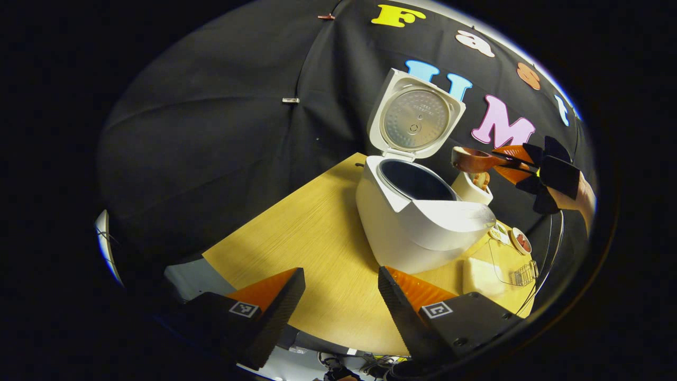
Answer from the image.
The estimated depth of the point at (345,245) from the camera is 350mm.
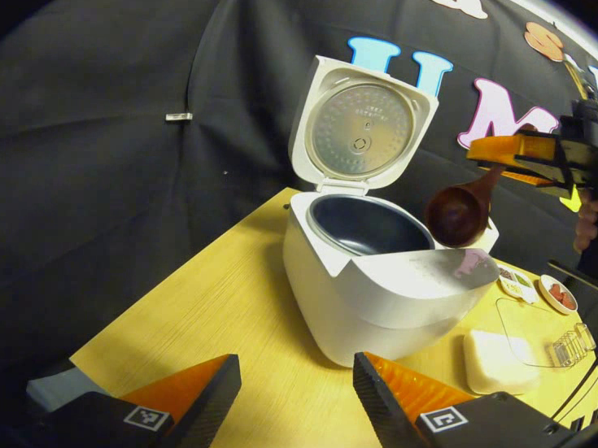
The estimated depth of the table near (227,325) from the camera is 332mm.
